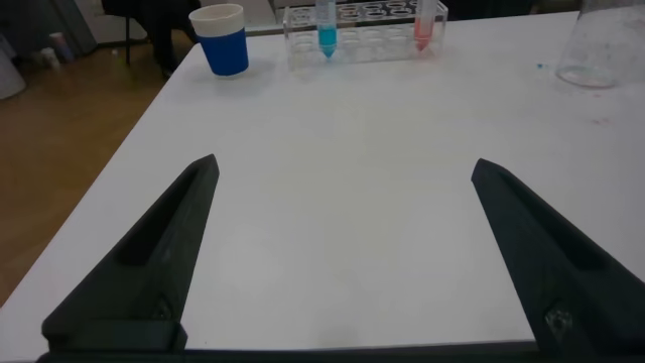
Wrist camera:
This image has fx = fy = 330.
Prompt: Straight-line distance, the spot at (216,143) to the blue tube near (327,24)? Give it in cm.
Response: about 24.8cm

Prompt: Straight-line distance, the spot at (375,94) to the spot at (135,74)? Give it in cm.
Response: about 242.3cm

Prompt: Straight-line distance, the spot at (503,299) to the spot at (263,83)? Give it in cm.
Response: about 40.5cm

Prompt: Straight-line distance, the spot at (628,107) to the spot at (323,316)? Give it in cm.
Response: about 43.2cm

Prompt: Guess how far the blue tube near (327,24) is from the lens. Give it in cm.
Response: about 47.6cm

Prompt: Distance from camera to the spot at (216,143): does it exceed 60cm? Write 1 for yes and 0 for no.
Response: 0

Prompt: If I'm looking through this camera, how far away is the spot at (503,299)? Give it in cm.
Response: about 22.2cm

